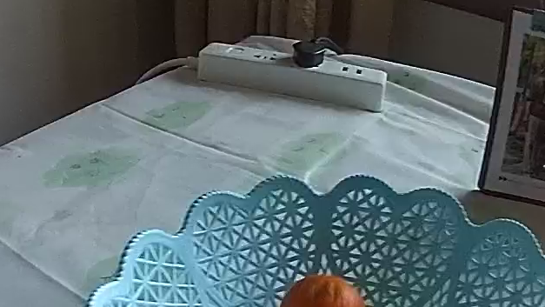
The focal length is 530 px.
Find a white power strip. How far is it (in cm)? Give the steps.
Pixel: (353, 85)
Edge pixels: (198, 55), (385, 89)
Size in the image = √((385 − 198)² + (89 − 55)²) = 190 px
Actual size ≈ 18.8 cm
Depth = focal length × actual size / size in the image = 530 × 18.8 / 190 = 52.4 cm
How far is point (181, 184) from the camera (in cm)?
35.9
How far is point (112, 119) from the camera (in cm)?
44.4
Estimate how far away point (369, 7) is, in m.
0.76
